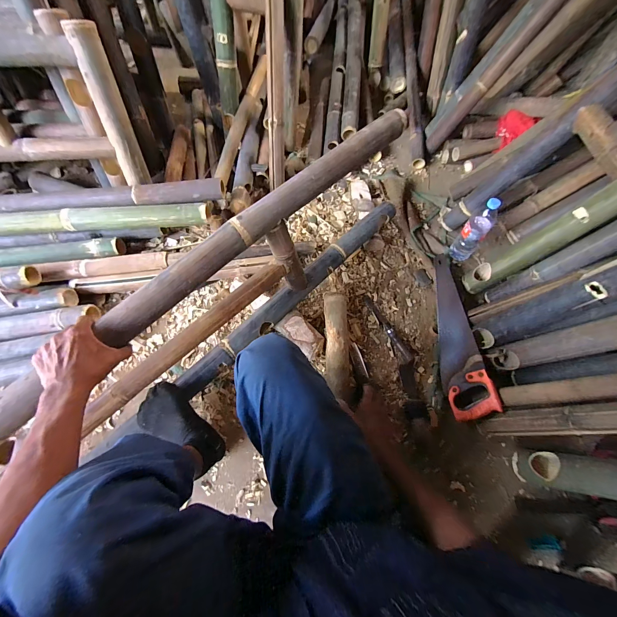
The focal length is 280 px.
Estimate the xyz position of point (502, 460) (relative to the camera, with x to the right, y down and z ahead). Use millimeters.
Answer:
(484, 380, 696)

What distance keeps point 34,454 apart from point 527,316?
3.006ft

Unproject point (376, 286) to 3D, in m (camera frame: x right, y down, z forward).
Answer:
(0.221, -0.071, 0.908)

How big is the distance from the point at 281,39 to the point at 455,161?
0.777 m

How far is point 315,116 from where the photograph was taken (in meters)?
1.255

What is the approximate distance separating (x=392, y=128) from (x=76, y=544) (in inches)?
33.42

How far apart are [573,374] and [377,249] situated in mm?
605

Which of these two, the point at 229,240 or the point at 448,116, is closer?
the point at 229,240

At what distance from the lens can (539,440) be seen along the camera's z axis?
740 millimetres

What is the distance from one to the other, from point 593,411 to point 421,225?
69.4cm

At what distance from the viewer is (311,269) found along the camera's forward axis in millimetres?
818

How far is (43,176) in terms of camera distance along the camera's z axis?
976 mm

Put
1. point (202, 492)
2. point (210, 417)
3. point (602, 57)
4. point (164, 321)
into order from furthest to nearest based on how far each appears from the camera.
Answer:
point (602, 57) → point (164, 321) → point (210, 417) → point (202, 492)

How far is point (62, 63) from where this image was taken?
713mm

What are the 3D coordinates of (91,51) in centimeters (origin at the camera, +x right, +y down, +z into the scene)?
(-54.2, -64.4, 69.7)

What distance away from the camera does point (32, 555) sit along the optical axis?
229mm

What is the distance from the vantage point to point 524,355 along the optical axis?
68.3 centimetres

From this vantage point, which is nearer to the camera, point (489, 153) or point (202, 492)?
point (202, 492)

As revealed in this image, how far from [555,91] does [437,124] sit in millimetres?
475

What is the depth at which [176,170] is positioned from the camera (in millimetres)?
1002

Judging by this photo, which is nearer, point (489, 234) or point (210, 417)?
point (210, 417)

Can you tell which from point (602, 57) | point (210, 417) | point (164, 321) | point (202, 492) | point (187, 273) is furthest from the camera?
point (602, 57)

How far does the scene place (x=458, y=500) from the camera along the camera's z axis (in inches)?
25.59
